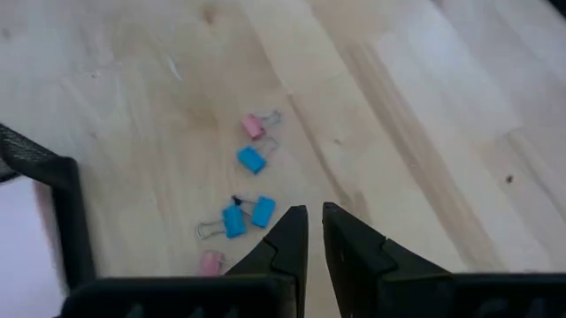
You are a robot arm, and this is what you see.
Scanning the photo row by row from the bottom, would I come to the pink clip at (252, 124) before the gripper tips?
no

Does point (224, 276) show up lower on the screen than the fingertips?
yes

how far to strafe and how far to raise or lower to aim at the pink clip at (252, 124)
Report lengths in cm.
left: 3.0 / up: 1.7

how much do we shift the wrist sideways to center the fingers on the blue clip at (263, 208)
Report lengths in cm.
left: 2.2

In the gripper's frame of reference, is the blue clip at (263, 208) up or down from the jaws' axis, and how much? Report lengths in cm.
down: 2.1

